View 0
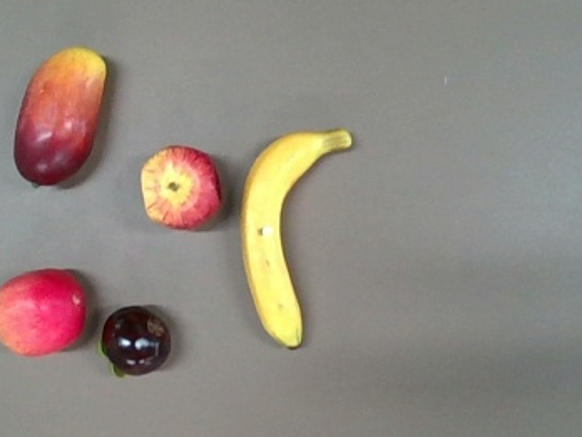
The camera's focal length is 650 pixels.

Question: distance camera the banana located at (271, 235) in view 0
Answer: 54.7 centimetres

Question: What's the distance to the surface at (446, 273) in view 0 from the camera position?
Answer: 58.8 centimetres

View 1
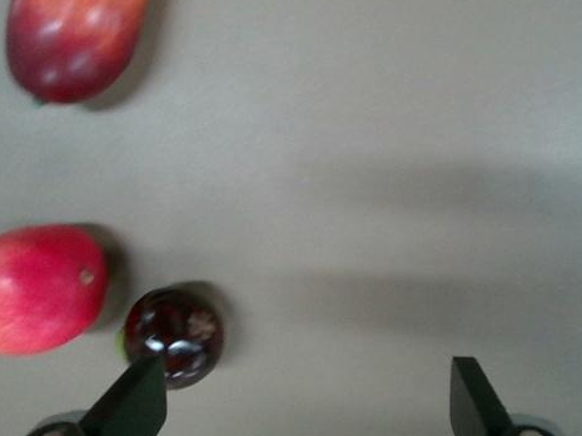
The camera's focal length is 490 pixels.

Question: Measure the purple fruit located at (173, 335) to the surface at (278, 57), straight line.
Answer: 18.1 centimetres

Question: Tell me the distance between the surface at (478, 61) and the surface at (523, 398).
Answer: 23.2 centimetres

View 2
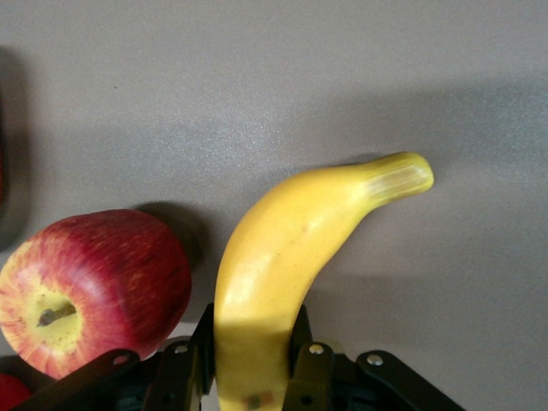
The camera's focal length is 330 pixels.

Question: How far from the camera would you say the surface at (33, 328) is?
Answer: 12.5 centimetres

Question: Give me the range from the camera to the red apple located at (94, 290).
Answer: 11.6 centimetres

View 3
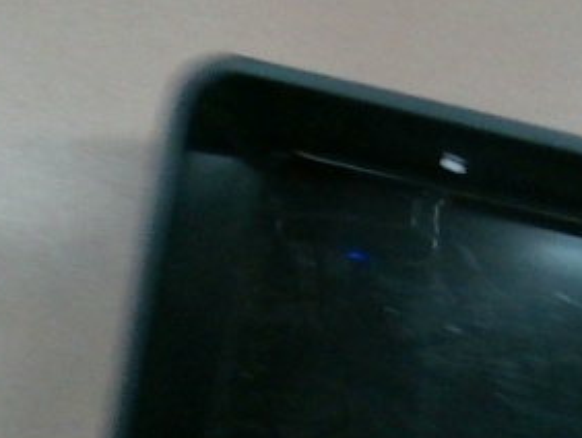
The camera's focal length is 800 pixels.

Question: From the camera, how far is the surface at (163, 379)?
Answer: 21.5 centimetres

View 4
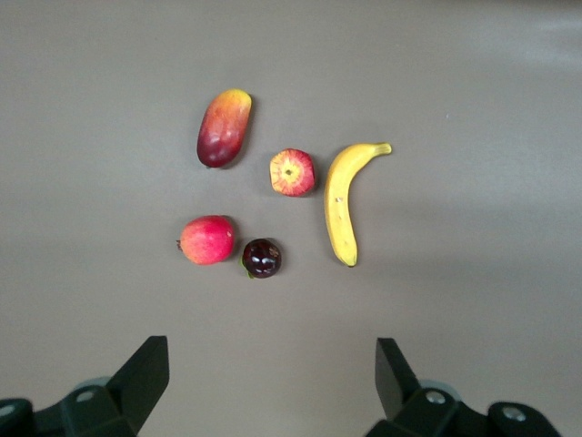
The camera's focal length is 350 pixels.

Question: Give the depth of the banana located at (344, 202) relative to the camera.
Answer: 51.6 centimetres

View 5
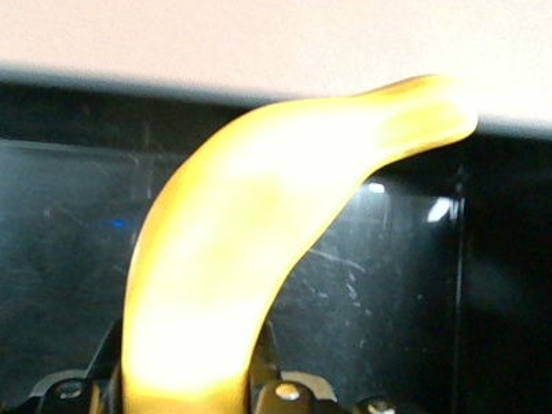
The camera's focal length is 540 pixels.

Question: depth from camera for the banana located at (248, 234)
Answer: 12.2 centimetres

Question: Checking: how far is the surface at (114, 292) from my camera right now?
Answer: 23.1 centimetres

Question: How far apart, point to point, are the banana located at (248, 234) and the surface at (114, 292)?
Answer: 13.1 centimetres

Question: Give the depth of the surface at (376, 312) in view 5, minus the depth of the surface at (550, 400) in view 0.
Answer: -32.8 centimetres

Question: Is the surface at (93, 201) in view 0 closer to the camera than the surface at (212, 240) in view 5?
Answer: no

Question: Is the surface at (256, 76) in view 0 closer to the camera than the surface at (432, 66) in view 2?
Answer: no

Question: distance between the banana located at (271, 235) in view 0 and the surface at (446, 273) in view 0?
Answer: 16.3 centimetres

